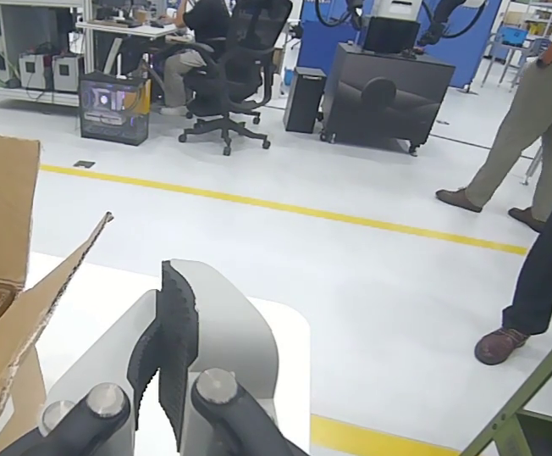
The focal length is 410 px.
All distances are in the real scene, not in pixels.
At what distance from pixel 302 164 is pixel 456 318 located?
1.542 metres

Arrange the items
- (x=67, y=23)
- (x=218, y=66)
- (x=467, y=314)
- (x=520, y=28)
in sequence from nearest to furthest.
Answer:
1. (x=467, y=314)
2. (x=218, y=66)
3. (x=67, y=23)
4. (x=520, y=28)

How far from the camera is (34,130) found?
2.745 metres

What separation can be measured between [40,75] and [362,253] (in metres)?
2.726

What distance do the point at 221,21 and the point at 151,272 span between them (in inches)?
78.95

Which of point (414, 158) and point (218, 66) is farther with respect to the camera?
point (414, 158)

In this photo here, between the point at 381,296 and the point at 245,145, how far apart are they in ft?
5.634

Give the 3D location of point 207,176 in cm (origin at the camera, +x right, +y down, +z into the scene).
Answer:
(-42.4, -31.3, 251.7)

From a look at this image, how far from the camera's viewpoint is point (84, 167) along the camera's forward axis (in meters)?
2.337

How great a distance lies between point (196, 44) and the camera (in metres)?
2.692

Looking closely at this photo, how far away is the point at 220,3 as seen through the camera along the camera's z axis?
111.95 inches

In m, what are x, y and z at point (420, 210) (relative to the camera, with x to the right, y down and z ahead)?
(0.799, -0.089, 2.608)

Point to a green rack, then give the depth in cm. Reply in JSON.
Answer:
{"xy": [529, 454], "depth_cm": 64.6}

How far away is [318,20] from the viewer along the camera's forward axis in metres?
3.676

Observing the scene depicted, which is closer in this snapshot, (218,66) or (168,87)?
(218,66)

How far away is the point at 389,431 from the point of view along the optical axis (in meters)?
1.178

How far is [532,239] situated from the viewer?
2562 mm

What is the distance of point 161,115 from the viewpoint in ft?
11.281
